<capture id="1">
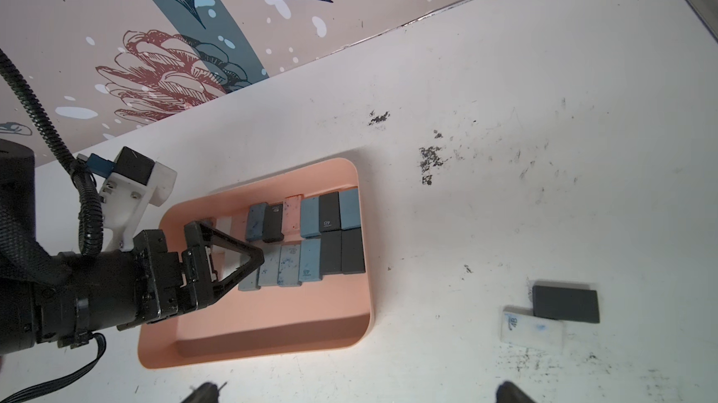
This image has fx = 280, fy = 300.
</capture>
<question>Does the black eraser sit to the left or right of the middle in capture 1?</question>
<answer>right</answer>
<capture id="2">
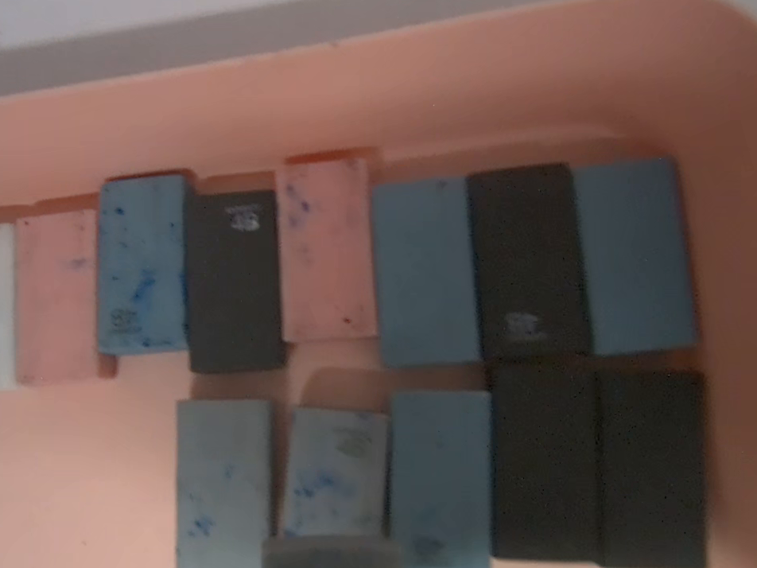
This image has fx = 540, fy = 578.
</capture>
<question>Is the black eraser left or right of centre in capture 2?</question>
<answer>left</answer>
